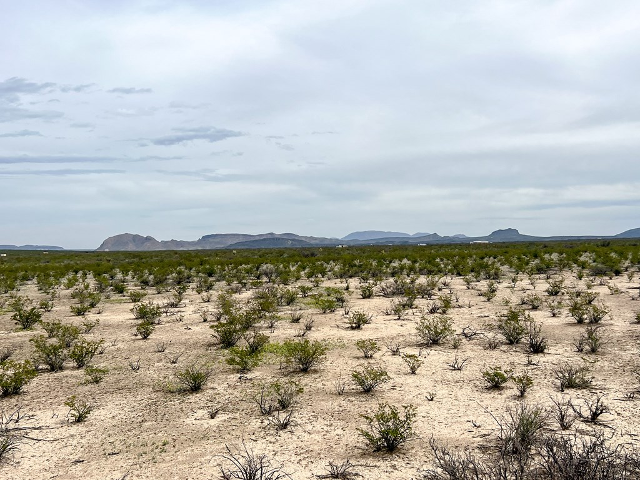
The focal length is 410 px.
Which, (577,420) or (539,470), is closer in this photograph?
(539,470)

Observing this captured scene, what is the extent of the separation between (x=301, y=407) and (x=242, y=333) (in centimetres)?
468

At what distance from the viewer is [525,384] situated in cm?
715

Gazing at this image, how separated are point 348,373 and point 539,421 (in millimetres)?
3977

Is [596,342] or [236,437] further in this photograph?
[596,342]

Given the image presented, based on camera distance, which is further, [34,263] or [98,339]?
[34,263]

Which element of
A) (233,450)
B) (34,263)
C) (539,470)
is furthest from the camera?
(34,263)

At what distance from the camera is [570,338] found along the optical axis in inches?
429

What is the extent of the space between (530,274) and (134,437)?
23.0 m

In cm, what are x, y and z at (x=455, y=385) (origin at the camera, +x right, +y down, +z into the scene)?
(260, 279, 789)

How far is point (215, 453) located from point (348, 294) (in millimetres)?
14195

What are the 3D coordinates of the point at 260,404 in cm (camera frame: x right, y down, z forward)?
(-100, 274, 688)

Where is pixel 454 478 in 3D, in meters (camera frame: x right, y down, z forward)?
(1.38, 2.44, 4.21)

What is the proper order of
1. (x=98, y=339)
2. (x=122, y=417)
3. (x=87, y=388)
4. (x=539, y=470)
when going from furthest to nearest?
1. (x=98, y=339)
2. (x=87, y=388)
3. (x=122, y=417)
4. (x=539, y=470)

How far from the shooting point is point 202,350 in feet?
34.9

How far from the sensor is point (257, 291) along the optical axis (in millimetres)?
19609

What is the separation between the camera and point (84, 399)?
7.59 meters

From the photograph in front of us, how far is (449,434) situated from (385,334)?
6118 millimetres

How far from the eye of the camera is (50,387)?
8234mm

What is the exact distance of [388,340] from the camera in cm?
1130

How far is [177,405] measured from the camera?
285 inches

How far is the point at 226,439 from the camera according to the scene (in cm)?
597

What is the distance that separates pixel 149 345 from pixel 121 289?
439 inches
